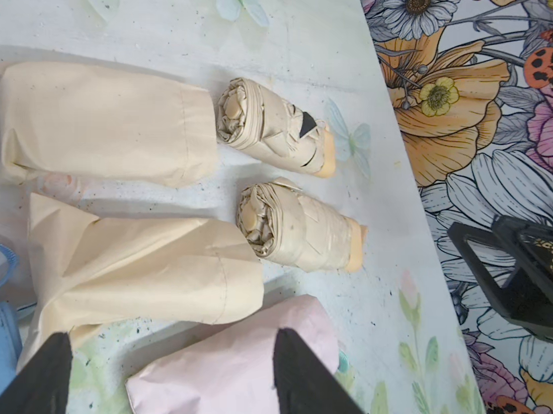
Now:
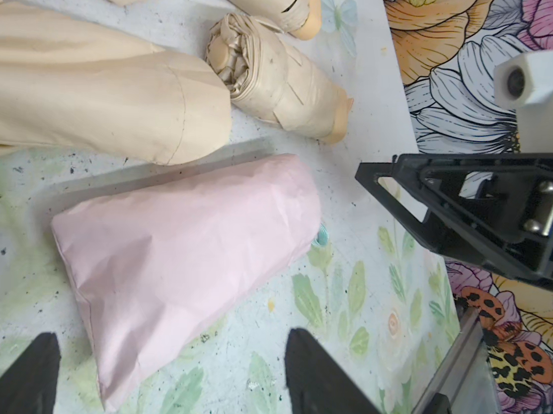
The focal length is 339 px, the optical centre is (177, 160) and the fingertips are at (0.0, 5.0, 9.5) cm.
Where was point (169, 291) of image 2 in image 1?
out of view
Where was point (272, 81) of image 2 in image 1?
[293, 243]
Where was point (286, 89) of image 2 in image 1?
[305, 246]
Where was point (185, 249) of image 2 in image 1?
[226, 405]
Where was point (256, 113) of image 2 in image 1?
[280, 263]
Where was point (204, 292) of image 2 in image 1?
out of view
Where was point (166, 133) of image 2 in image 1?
[212, 309]
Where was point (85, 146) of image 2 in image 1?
[152, 322]
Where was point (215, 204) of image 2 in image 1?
[248, 360]
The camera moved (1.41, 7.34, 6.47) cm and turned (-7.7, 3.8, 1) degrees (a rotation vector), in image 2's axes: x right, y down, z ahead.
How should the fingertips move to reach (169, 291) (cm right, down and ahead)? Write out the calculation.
Same point in image 1: out of view, so can't triangulate
Depth by eye ≈ 15.8 cm
Right of the camera ≈ -0.4 cm
Down from the camera ≈ 5.7 cm
From the fingertips = (right, down, depth) − fingertips = (-0.4, 5.7, 15.8) − (0.0, 5.0, 9.5) = (-0.4, 0.7, 6.3) cm
Would the fingertips close on that exact spot? no
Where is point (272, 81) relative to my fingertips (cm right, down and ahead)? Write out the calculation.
Same point in image 1: (293, 243)
Lens distortion: small, but non-square pixels can throw off triangulation
Depth by eye ≈ 22.5 cm
Right of the camera ≈ 6.3 cm
Down from the camera ≈ -4.9 cm
From the fingertips = (right, down, depth) − fingertips = (6.3, -4.9, 22.5) − (0.0, 5.0, 9.5) = (6.3, -9.9, 13.0) cm
Would the fingertips close on that exact spot? no
